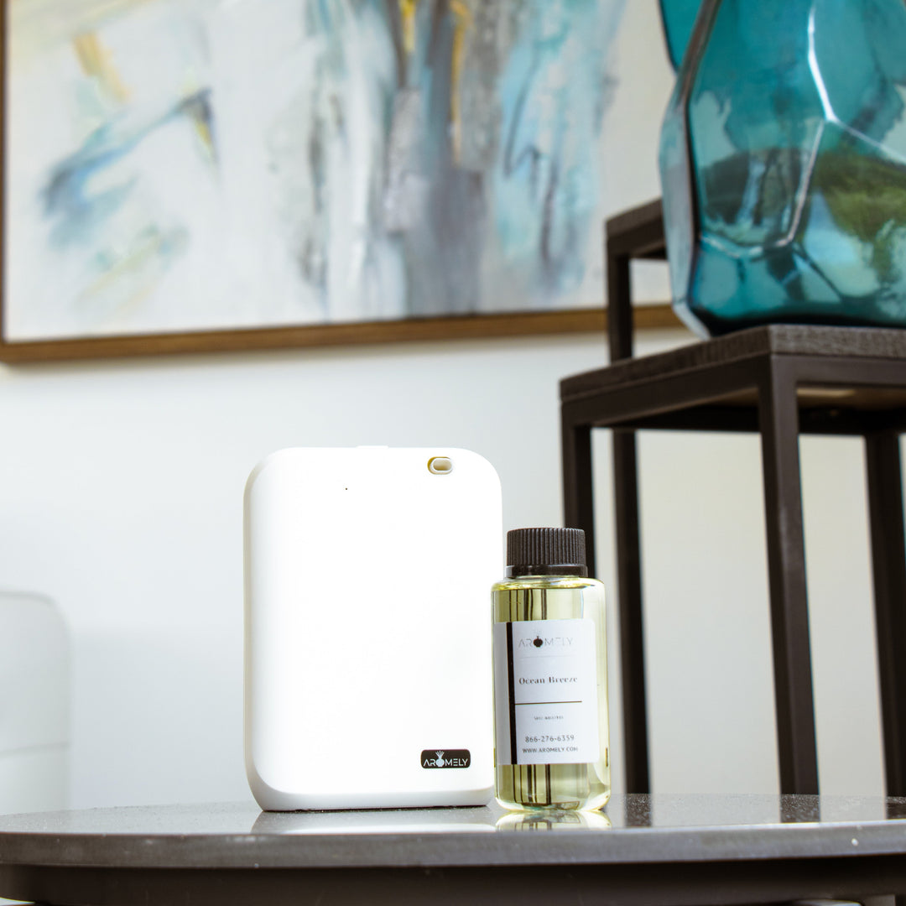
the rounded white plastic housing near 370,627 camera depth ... 0.957 meters
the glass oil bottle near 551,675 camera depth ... 0.908 meters
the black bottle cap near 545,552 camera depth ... 0.925 meters
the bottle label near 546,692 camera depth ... 0.906 meters
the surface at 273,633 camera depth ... 0.953 meters
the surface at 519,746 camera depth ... 0.909 meters
